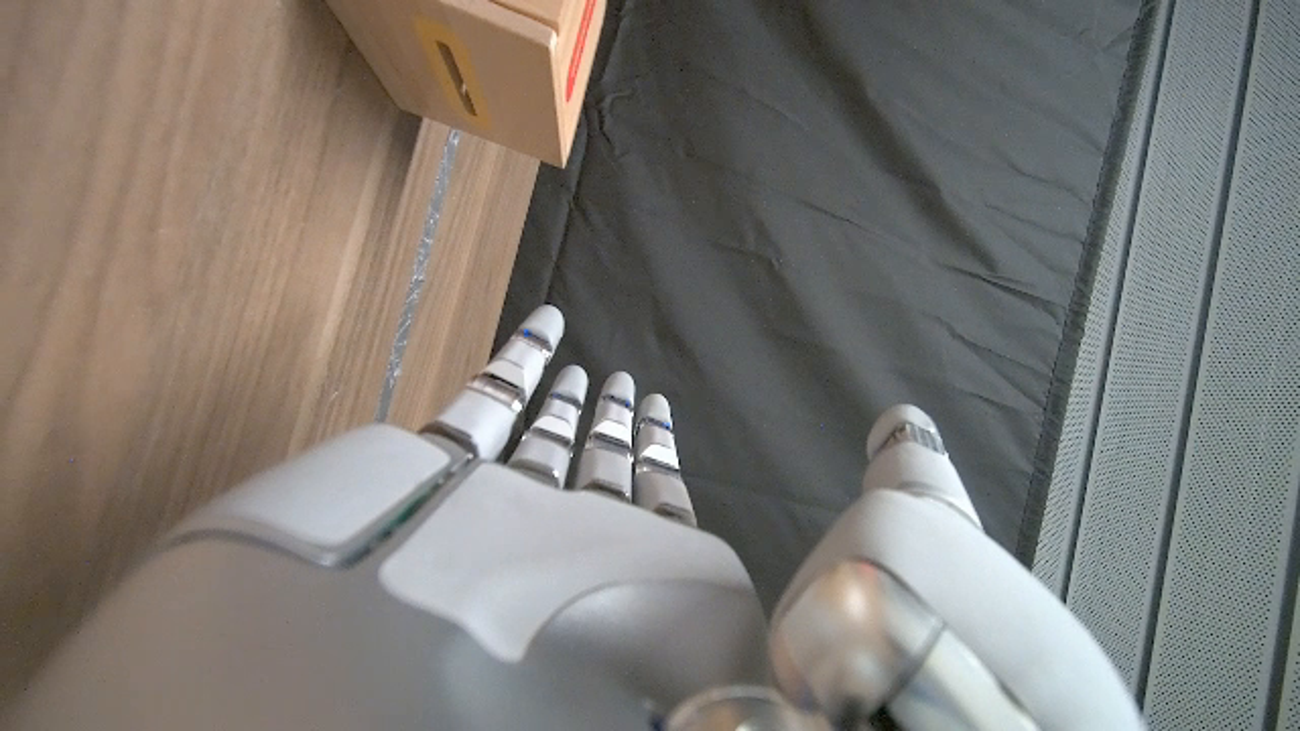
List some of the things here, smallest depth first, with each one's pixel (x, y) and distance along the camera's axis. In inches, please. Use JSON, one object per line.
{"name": "wooden box", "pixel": [514, 74], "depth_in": 7.2}
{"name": "black fabric sheet", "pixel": [793, 224], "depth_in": 24.6}
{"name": "gray perforated metal panel", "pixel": [1116, 571], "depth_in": 44.9}
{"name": "gray perforated metal panel", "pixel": [1055, 547], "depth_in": 50.2}

